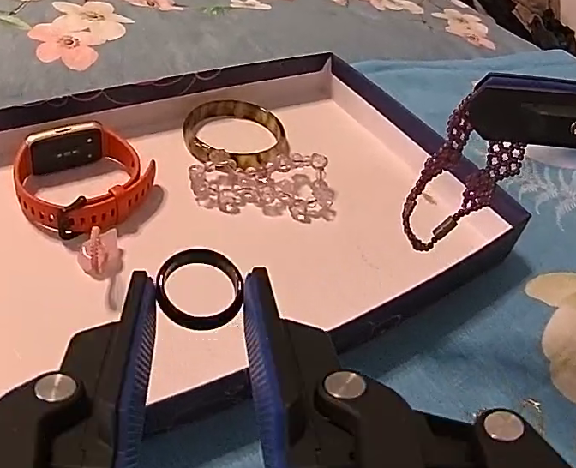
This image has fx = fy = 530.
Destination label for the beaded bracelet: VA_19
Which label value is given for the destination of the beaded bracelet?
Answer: VA_19
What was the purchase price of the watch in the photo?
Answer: The price of the watch cannot be determined from the photo.
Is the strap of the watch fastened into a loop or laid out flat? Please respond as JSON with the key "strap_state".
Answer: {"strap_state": "fastened into a loop"}
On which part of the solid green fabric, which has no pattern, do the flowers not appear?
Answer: The fabric is patterned with flowers.
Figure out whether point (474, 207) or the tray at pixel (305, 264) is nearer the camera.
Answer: point (474, 207)
